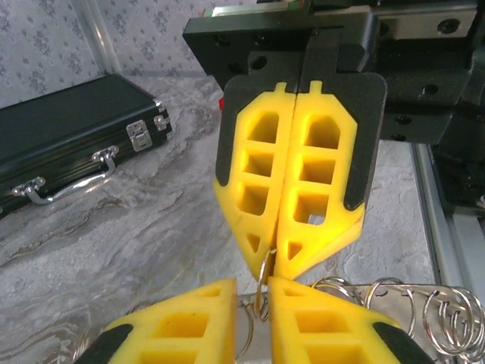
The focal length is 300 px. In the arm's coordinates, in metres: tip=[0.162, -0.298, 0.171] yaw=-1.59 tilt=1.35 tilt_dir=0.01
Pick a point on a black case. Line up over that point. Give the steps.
Black case: pixel (53, 134)
Going straight down, the gripper lands: below the image
Offset right in the image ~ -0.261 m
Offset up in the image ~ 0.279 m
Image right, in the arm's axes = (cos(yaw), sin(yaw)) = (cos(-1.59), sin(-1.59)) = (-0.019, -1.000)
Image up, in the arm's axes = (-sin(yaw), cos(yaw)) = (1.000, -0.019)
Move = offset right * image right + offset up * image up = -0.261 * (-0.019, -1.000) + 0.279 * (1.000, -0.019) = (0.284, 0.256) m
Target = tip + move = (0.162, -0.298) + (0.284, 0.256) = (0.446, -0.042) m
Distance to move = sqrt(0.284**2 + 0.256**2) = 0.382 m
Lined up to begin with (within 0.02 m)? 0.382 >= 0.02, so no
